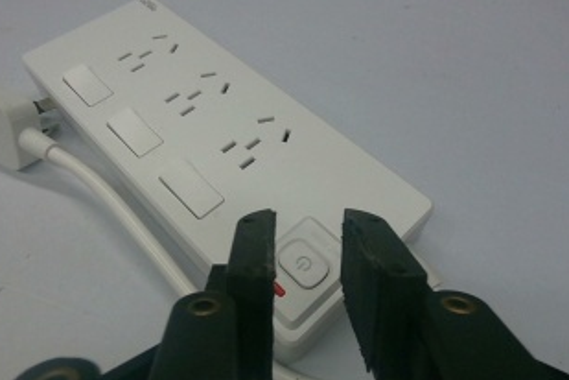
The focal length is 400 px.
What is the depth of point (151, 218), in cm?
19.0
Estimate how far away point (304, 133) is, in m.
0.186
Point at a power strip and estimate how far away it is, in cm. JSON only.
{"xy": [221, 152], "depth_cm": 18.1}
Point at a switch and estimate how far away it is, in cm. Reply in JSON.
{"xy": [80, 78], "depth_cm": 20.6}
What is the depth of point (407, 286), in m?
0.076
